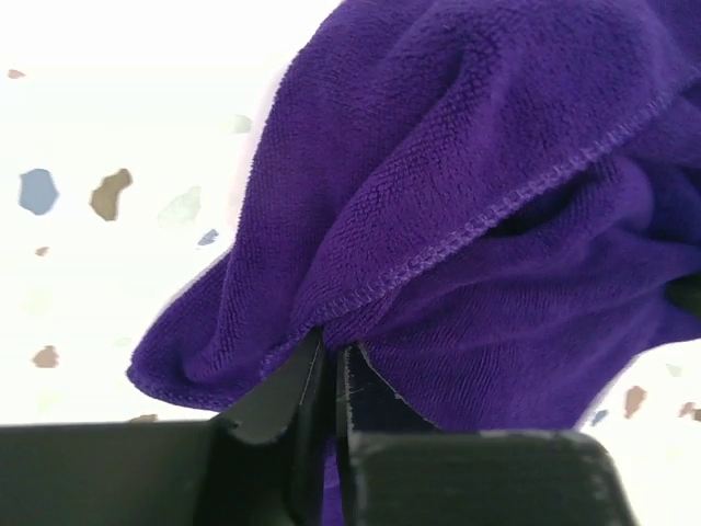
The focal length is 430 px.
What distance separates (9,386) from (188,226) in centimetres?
9.7

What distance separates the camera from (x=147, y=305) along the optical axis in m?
0.158

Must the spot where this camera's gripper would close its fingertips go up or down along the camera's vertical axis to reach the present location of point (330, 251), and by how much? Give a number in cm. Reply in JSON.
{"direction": "up", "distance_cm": 2.9}

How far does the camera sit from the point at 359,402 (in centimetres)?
8.4

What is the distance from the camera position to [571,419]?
0.571 ft

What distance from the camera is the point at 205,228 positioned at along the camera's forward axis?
151 mm

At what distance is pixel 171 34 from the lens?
0.127 metres

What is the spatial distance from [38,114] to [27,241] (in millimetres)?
43

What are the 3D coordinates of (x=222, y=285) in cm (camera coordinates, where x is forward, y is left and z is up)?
(15.2, 4.8, -0.7)

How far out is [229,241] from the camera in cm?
15.4

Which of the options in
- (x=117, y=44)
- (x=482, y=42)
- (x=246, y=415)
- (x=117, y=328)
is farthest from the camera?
(x=117, y=328)

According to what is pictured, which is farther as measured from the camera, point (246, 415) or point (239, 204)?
point (239, 204)

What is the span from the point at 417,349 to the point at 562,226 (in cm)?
5.9

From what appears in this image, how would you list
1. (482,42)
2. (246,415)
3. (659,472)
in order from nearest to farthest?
(246,415)
(482,42)
(659,472)

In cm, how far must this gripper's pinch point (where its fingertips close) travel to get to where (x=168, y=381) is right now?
6.4

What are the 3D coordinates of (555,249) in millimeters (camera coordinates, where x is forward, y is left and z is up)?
(133, -62, 5)

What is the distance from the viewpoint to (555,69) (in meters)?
0.107

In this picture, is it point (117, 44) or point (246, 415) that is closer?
point (246, 415)

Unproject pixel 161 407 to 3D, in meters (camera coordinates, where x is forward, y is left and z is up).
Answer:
(0.175, 0.081, -0.058)

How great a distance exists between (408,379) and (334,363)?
1.50 inches

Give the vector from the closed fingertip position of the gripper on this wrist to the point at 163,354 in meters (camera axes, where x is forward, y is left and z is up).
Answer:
(0.006, 0.062, -0.007)

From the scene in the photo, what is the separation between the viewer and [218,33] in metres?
0.129

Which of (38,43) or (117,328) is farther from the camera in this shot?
(117,328)

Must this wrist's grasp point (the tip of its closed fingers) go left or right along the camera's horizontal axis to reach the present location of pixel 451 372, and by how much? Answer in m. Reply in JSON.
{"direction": "right", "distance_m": 0.040}

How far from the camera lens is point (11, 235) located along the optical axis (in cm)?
14.2

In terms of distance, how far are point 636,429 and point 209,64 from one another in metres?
0.259

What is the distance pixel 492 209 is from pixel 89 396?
0.549ft
